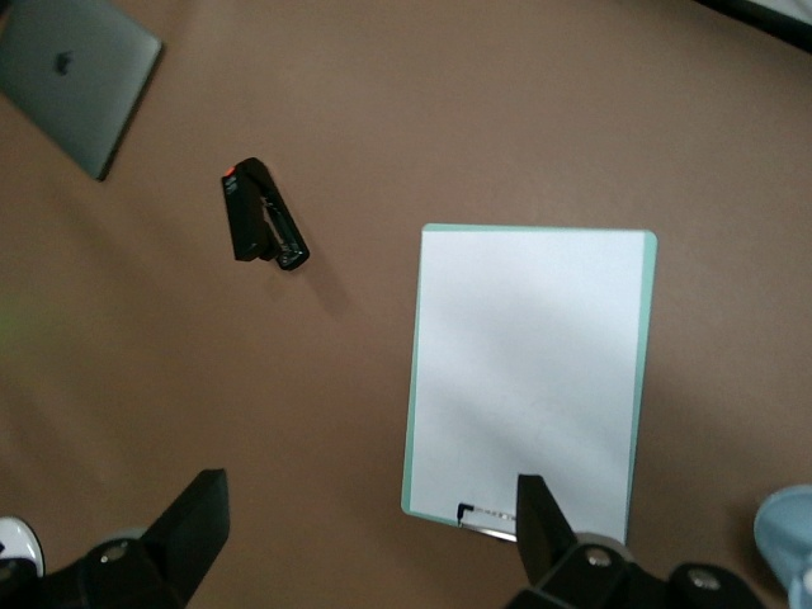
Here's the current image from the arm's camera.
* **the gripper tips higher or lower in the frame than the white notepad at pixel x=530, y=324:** lower
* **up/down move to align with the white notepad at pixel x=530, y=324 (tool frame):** 0.7 cm up
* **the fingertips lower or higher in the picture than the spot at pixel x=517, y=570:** higher
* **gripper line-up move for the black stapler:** 15.8 cm left, 14.3 cm up
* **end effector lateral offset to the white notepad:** 13.2 cm right
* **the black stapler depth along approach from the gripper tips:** 38.6 cm
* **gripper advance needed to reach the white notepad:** 31.3 cm
